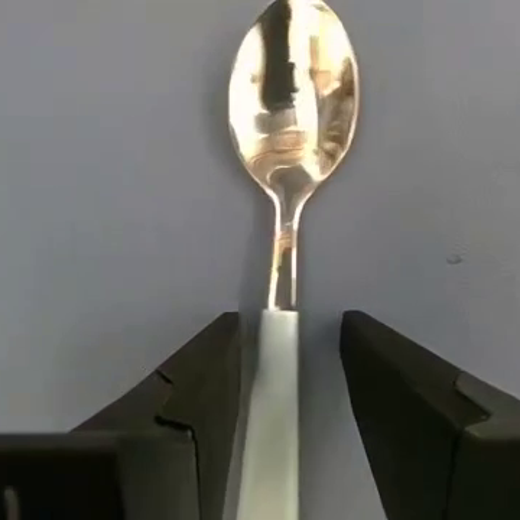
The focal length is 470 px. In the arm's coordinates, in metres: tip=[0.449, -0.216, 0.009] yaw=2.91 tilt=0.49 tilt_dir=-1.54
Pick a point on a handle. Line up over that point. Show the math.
Handle: at (280, 374)
Spot straight below the gripper: (305, 340)
Offset right in the picture ~ -0.005 m
Offset up in the picture ~ -0.008 m
Picture right, in the arm's axes = (cos(yaw), sin(yaw)) = (cos(2.91), sin(2.91)) = (-0.973, 0.230)
Picture up, in the arm's axes = (-sin(yaw), cos(yaw)) = (-0.230, -0.973)
Move = offset right * picture right + offset up * picture up = -0.005 * (-0.973, 0.230) + (-0.008) * (-0.230, -0.973) = (0.007, 0.007) m
Goal = tip + move = (0.449, -0.216) + (0.007, 0.007) = (0.456, -0.209) m
Distance to move = sqrt(0.007**2 + 0.007**2) = 0.010 m
Already lined up (within 0.02 m)? 0.010 < 0.02, so yes
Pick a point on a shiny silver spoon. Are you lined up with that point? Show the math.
Shiny silver spoon: at (291, 103)
Spot straight below the gripper: (305, 340)
Offset right in the picture ~ -0.003 m
Offset up in the picture ~ 0.055 m
Picture right, in the arm's axes = (cos(yaw), sin(yaw)) = (cos(2.91), sin(2.91)) = (-0.973, 0.230)
Picture up, in the arm's axes = (-sin(yaw), cos(yaw)) = (-0.230, -0.973)
Move = offset right * picture right + offset up * picture up = -0.003 * (-0.973, 0.230) + 0.055 * (-0.230, -0.973) = (-0.010, -0.054) m
Goal = tip + move = (0.449, -0.216) + (-0.010, -0.054) = (0.439, -0.270) m
Distance to move = sqrt((-0.010)**2 + (-0.054)**2) = 0.055 m
Lined up (within 0.02 m)? 0.055 >= 0.02, so no
